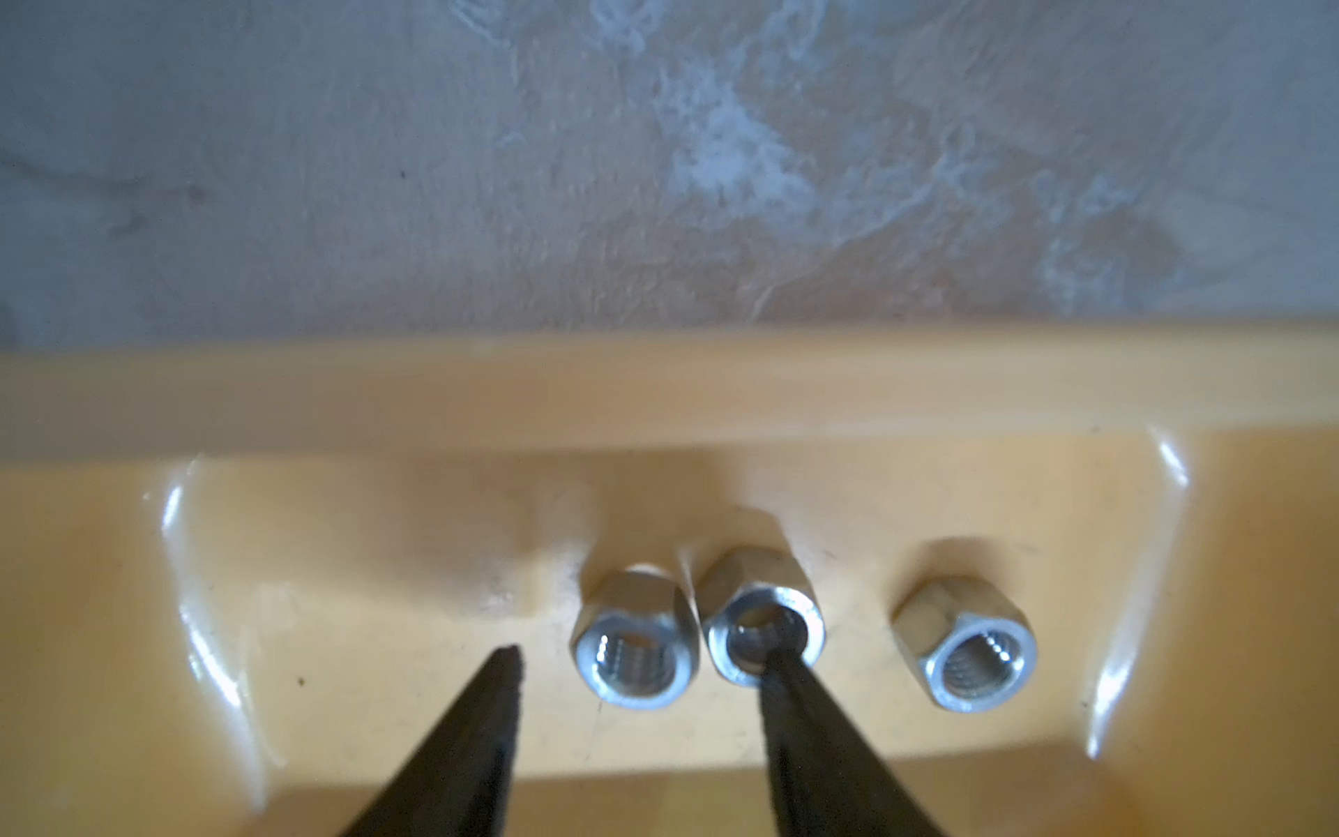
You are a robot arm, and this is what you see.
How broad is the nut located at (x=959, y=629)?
0.024 m
